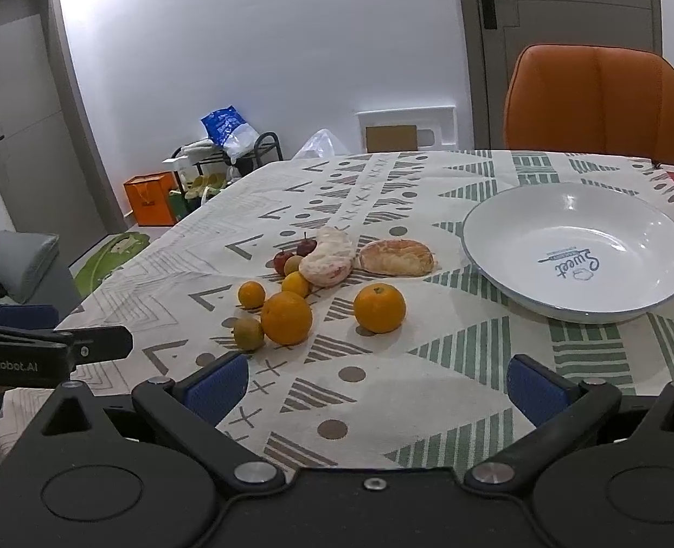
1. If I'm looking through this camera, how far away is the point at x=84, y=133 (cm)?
225 cm
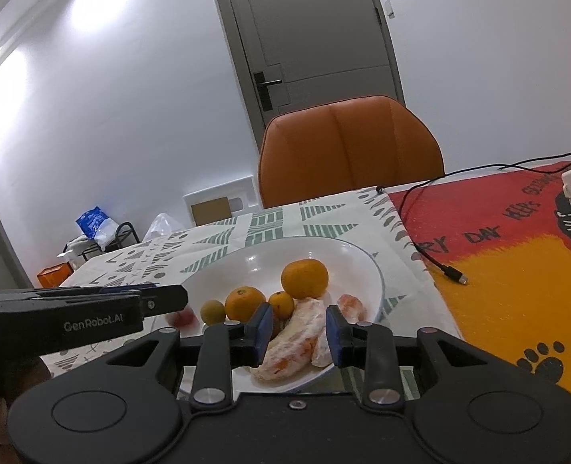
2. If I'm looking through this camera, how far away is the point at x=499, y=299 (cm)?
21 cm
